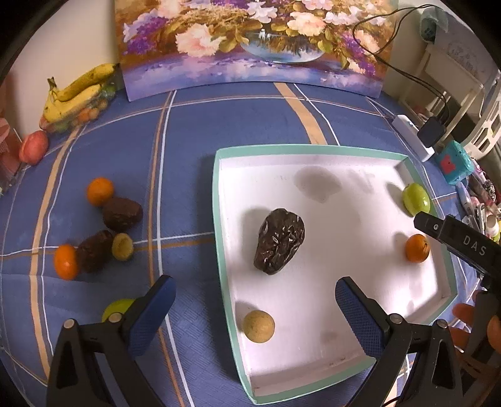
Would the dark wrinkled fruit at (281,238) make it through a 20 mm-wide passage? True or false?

false

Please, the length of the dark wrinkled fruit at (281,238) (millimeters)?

approx. 53 mm

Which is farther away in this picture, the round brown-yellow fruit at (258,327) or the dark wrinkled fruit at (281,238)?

the dark wrinkled fruit

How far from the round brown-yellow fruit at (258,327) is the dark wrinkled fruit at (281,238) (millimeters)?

approx. 71 mm

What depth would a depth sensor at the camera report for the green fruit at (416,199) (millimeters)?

approx. 185 mm

